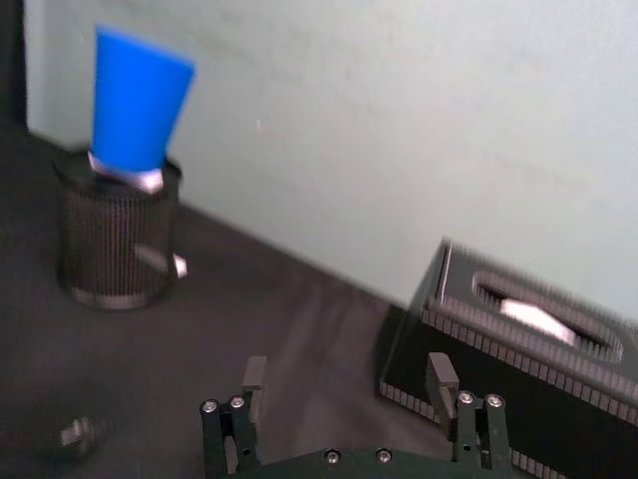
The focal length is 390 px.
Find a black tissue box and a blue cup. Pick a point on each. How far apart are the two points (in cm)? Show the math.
Black tissue box: pixel (518, 339), depth ≈ 25.2 cm
Blue cup: pixel (138, 105), depth ≈ 24.4 cm
Difference across the image ≈ 28.5 cm
Depth difference = 25.2 - 24.4 = 0.8 cm
Distance = √(difference across the image² + depth difference²) = √(28.5² + 0.8²) = 28.5 cm
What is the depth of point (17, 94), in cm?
79.0
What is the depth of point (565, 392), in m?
0.246
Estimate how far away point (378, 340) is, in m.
0.356
